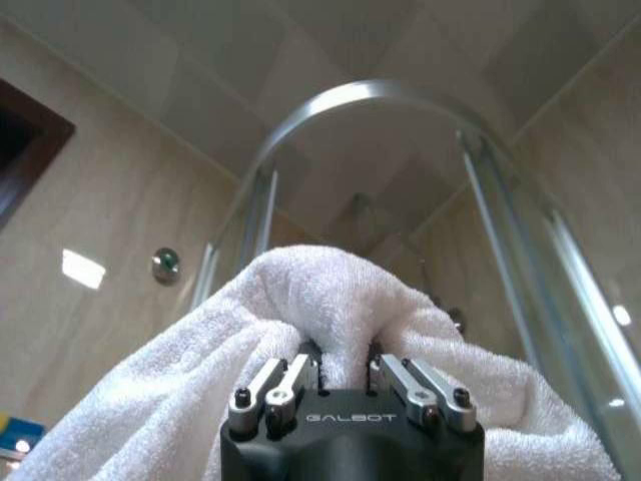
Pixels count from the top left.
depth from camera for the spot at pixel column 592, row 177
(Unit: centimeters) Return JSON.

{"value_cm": 103.3}

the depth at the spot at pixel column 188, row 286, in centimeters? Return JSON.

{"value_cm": 116.4}

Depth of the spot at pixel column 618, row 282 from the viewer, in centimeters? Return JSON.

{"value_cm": 89.1}

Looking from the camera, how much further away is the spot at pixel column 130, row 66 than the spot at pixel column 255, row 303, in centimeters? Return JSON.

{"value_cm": 103.5}

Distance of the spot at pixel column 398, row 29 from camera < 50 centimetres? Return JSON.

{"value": false}

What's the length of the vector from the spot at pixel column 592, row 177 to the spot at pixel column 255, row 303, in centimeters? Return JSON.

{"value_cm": 123.5}

